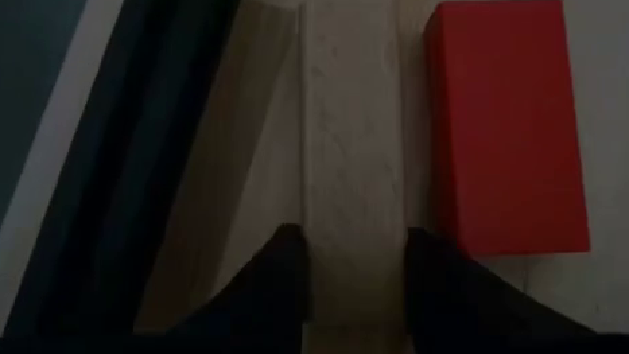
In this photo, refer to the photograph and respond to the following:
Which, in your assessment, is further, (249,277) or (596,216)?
(596,216)

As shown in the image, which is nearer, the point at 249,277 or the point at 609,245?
the point at 249,277

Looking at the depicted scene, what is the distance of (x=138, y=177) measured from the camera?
0.10m

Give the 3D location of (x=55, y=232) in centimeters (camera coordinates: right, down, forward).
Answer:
(-5.3, 1.1, 8.9)

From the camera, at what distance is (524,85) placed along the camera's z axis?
0.292ft

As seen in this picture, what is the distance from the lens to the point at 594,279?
0.328 feet

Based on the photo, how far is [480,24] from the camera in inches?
3.55

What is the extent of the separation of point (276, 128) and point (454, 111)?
41mm

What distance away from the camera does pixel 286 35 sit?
0.11 metres

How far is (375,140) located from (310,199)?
1.9 cm

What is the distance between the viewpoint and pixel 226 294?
7.0 centimetres

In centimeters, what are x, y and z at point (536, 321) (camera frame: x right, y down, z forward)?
(3.1, 2.0, 6.1)

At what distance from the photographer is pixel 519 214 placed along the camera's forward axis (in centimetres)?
8.7

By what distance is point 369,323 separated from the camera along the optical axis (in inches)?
3.66

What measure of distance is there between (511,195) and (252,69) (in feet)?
0.21

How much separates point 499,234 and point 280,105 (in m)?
0.06

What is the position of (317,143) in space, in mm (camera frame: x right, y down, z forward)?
(1, -7, 96)

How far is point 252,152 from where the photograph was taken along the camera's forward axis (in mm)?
104

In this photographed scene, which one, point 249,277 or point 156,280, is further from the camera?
point 156,280

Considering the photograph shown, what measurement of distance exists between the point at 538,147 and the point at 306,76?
5.1cm
